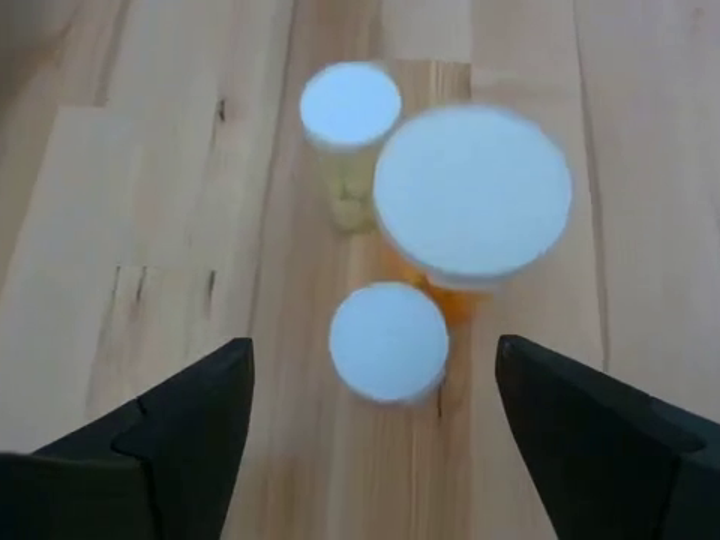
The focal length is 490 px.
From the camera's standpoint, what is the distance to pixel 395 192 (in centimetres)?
11.3

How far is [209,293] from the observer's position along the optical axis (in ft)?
0.570

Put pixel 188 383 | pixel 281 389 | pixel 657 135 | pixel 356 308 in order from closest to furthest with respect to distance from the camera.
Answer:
pixel 188 383, pixel 356 308, pixel 281 389, pixel 657 135

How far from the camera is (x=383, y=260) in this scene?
17.8 cm

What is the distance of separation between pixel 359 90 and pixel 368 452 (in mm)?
109

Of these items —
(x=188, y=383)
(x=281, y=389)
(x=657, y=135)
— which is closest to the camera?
(x=188, y=383)

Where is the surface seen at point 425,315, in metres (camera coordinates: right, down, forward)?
(0.014, 0.010, 0.107)

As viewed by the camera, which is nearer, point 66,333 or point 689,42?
point 66,333

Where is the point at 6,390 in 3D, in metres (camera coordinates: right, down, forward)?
(-0.125, 0.043, 0.162)

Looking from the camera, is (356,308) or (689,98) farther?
(689,98)

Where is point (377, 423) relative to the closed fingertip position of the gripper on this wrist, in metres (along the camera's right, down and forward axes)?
(0.002, 0.030, 0.049)

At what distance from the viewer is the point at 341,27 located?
213 mm

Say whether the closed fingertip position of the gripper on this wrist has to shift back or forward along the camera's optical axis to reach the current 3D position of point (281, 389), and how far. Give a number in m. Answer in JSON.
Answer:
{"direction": "forward", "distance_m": 0.053}

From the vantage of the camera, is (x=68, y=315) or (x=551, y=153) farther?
(x=68, y=315)

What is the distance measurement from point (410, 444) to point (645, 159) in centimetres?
13.9

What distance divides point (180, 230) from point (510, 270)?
0.416 ft

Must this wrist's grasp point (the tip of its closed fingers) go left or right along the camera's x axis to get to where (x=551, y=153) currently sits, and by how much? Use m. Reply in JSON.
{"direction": "right", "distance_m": 0.041}

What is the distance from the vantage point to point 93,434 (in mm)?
61

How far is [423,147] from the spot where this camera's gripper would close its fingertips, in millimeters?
51

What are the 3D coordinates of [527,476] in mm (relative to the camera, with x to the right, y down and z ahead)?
(52, 65, 154)

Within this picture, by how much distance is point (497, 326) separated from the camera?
17.0 centimetres

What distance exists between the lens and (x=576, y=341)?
168 mm

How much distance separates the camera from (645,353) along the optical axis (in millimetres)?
166

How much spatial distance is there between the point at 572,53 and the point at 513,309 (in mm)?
115

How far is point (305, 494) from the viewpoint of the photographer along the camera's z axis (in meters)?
0.152

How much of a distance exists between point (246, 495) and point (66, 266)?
10.8 cm
